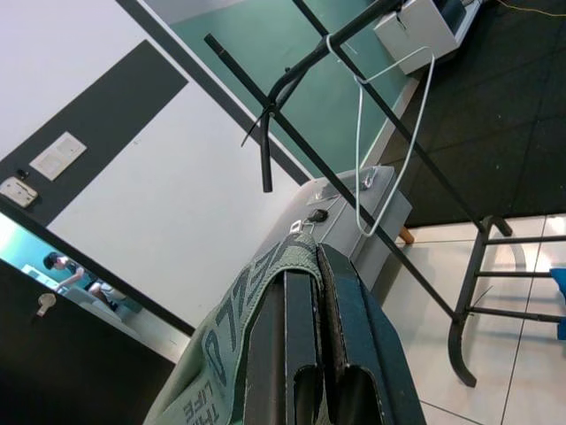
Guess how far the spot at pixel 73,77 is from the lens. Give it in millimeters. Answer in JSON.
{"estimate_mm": 1149}
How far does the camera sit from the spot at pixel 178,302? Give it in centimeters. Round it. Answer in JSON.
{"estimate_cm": 125}
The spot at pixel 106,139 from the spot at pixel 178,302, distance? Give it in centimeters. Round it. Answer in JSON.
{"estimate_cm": 61}
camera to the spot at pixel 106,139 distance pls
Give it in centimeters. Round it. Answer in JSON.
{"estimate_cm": 118}
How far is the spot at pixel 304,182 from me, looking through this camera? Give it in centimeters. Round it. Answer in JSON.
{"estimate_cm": 157}
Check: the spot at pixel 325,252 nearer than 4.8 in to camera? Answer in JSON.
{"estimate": true}
